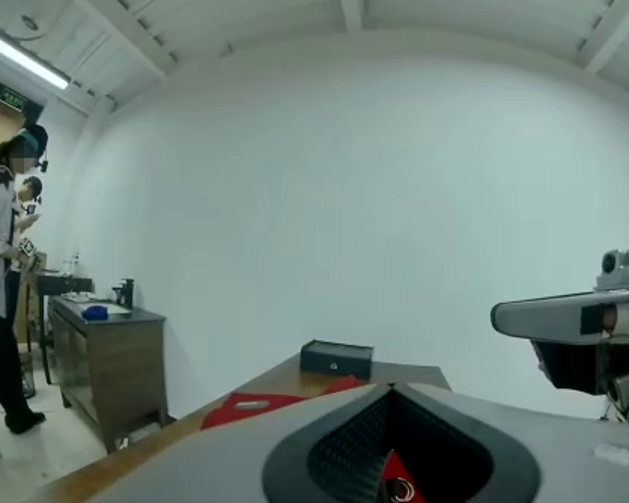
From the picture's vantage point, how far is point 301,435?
2.41 inches

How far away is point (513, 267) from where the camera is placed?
684 mm

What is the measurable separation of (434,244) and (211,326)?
112.6 centimetres

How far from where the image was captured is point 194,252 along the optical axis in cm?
124.9

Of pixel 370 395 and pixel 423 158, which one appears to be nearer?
pixel 370 395

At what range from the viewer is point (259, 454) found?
51mm

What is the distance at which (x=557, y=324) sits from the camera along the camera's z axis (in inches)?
3.42

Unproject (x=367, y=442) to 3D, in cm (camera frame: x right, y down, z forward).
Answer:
(1.8, 8.0, 7.4)

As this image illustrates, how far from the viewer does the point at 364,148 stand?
1014 millimetres

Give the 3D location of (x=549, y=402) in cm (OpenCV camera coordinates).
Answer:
(96.7, 65.0, 49.6)

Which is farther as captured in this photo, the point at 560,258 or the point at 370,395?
the point at 560,258

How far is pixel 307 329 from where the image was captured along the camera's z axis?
0.949 meters

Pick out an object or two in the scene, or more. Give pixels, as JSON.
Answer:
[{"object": "small metal ring", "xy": [401, 493]}]

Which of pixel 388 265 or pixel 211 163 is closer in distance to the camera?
pixel 388 265

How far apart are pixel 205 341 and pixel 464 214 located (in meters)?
1.373

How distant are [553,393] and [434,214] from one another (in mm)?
980

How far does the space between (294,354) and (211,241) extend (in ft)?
2.353

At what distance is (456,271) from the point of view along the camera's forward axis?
0.771 metres
